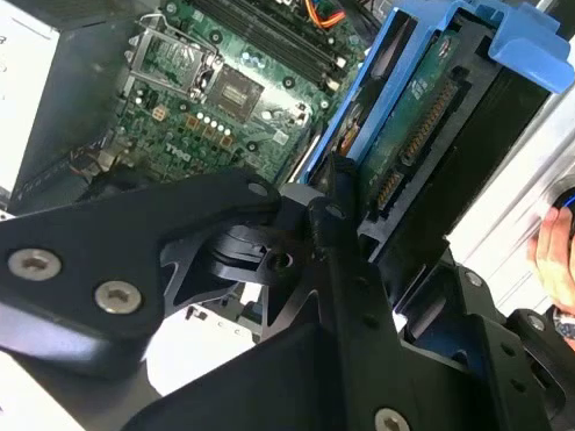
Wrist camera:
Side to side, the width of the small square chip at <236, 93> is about 0.040 m.
